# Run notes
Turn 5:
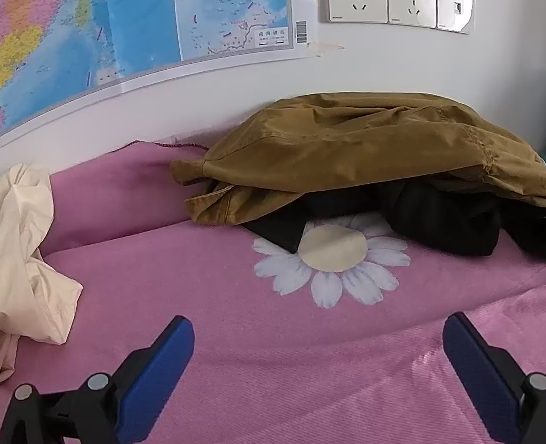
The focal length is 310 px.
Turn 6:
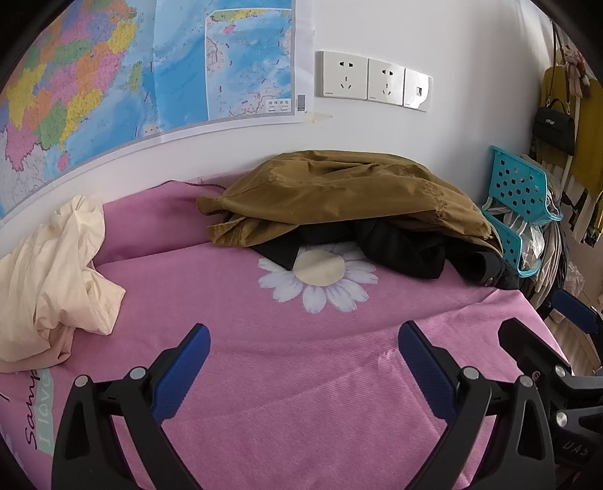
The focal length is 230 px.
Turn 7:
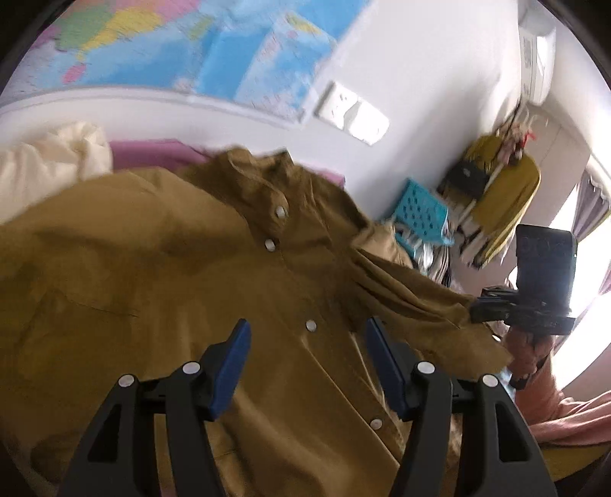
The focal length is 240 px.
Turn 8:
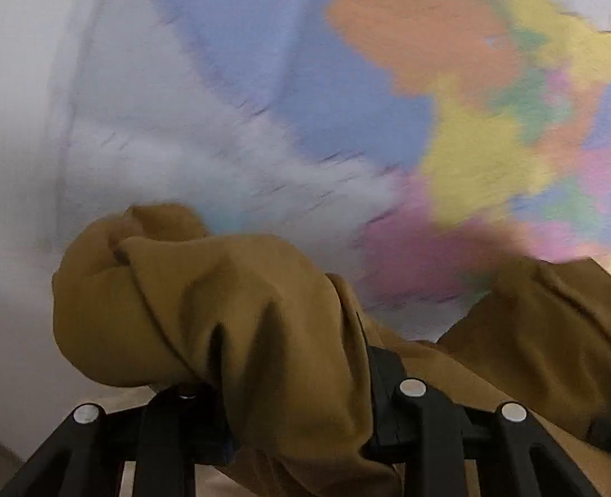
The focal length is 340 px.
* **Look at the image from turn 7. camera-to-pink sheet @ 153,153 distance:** 27.7 cm
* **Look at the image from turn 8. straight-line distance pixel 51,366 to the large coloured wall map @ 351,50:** 56.0 cm
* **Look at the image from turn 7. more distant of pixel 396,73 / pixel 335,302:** pixel 396,73
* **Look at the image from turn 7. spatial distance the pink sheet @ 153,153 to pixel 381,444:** 46.8 cm
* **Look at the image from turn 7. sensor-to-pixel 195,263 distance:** 21.6 cm
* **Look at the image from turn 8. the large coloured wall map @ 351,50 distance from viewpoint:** 25.7 cm
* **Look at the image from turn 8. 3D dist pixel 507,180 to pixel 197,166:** 29.6 cm
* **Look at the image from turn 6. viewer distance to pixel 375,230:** 27.3 cm
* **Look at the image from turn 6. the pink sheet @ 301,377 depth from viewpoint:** 18.0 cm
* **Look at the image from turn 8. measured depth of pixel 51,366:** 38.6 cm
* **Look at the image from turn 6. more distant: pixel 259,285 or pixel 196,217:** pixel 196,217
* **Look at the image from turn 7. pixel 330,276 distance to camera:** 31.8 cm
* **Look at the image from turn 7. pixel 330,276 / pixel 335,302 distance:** 4.1 cm
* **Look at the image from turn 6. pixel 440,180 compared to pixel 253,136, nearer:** pixel 440,180
